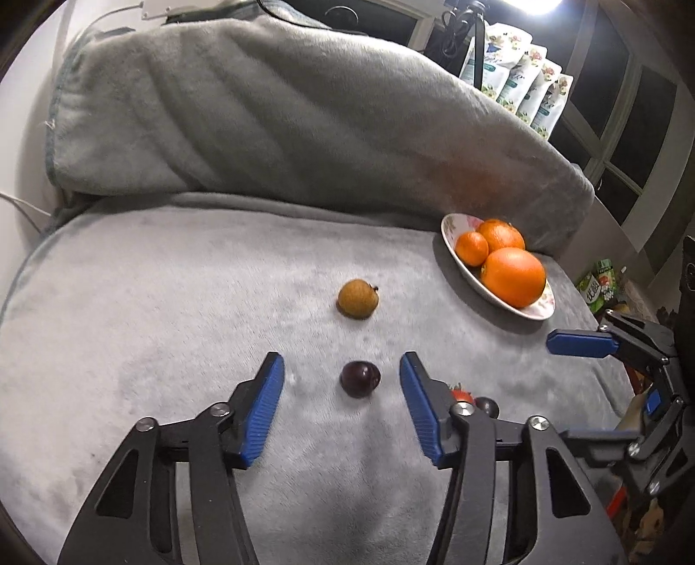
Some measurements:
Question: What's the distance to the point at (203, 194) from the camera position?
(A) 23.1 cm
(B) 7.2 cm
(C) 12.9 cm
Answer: A

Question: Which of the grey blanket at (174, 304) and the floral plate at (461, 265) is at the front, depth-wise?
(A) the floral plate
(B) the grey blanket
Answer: B

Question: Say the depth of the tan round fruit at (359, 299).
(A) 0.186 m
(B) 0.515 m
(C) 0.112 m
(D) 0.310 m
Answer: A

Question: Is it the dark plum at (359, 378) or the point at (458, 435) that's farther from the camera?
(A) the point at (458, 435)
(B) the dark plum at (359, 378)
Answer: B

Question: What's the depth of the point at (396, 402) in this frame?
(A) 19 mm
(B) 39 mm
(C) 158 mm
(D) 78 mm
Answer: C

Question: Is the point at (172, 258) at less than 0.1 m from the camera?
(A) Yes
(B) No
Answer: B

